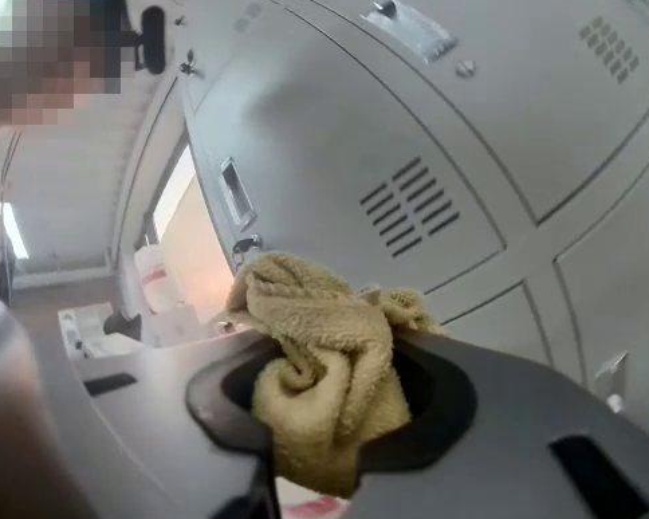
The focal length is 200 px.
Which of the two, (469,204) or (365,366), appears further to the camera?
(469,204)

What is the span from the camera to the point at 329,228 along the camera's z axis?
0.644 ft

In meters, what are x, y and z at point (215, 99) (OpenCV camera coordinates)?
(-0.201, -0.274, 0.268)

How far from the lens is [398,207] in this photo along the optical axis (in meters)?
0.160

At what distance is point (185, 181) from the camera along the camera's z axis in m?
1.818

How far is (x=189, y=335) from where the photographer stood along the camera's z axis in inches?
45.88

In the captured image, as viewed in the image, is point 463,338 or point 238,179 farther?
point 238,179

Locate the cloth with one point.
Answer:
(317,373)

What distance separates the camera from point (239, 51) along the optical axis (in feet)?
0.740

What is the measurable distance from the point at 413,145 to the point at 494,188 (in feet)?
0.244

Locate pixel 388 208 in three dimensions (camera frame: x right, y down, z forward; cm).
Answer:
(5.5, -4.3, 16.5)

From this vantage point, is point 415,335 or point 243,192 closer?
point 415,335

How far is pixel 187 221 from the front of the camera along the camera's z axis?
5.974ft

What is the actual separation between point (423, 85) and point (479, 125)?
6.1 centimetres

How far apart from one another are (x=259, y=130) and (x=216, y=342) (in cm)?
24.5

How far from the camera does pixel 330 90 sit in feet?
0.541

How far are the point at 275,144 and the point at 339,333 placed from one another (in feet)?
0.722

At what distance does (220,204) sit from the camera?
279 millimetres
